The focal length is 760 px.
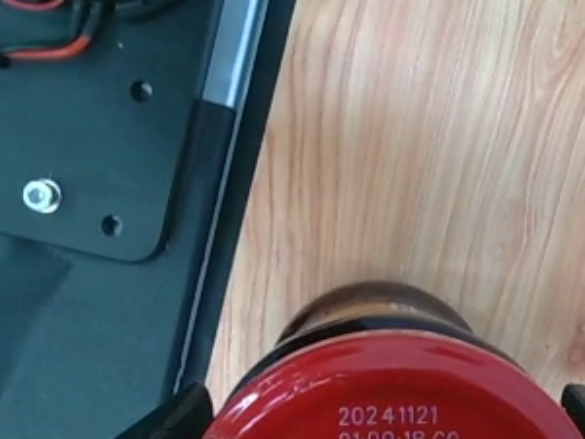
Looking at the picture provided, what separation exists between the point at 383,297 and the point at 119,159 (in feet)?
0.289

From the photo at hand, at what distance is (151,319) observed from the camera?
24.0cm

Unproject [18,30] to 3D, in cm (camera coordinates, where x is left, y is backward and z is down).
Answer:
(7.8, -23.6, -5.3)

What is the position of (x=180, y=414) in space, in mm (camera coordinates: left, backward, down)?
(19, -128, 33)

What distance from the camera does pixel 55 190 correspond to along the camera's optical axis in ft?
0.774

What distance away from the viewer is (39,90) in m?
0.237

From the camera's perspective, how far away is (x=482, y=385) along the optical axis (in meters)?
0.101

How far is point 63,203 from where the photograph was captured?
0.236m

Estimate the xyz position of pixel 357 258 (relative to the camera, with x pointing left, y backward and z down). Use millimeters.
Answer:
(-21, -239, 12)

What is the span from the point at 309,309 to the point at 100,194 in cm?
7.1

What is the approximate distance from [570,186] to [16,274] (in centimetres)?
17.4

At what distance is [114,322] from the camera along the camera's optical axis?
24.1 centimetres

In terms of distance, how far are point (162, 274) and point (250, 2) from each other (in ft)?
0.284

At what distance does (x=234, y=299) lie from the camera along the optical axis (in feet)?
0.793

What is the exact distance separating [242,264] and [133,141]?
49mm

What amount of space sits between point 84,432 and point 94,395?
0.012m

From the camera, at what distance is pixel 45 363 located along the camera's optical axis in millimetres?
242

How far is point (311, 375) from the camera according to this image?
10.3cm
